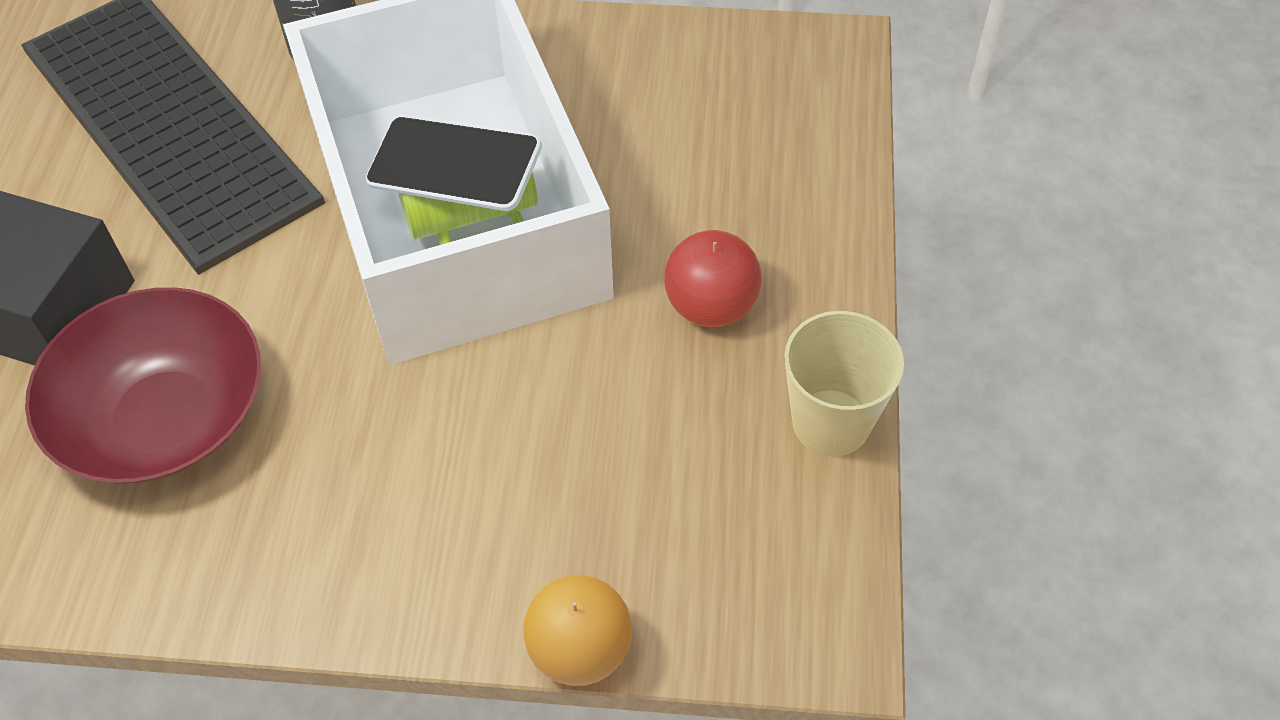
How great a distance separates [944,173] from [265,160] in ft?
4.614

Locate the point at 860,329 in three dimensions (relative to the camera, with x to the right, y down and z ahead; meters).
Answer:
(0.172, -0.024, 1.061)

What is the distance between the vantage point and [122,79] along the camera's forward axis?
1.311 m

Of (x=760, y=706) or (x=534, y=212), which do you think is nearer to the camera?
(x=760, y=706)

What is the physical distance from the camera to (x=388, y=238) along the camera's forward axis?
3.990 ft

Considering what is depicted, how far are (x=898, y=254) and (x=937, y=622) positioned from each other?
0.648m

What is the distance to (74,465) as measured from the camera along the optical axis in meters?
1.050

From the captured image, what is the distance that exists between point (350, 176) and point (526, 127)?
6.71 inches

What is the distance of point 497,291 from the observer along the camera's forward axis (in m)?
1.115

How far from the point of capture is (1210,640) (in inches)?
73.79

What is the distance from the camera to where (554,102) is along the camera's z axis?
1145 mm

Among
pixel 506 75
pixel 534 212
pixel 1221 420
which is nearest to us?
pixel 534 212

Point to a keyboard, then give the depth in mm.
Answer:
[173, 130], 1273 mm

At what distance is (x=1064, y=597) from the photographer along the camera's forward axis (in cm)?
191.2

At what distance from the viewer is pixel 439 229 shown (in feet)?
3.828

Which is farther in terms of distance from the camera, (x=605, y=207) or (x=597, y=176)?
(x=597, y=176)

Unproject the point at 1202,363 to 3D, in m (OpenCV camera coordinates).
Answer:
(0.877, 0.005, 2.126)

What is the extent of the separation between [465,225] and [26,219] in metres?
0.360

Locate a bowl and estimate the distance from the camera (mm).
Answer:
(143,385), 1131 mm
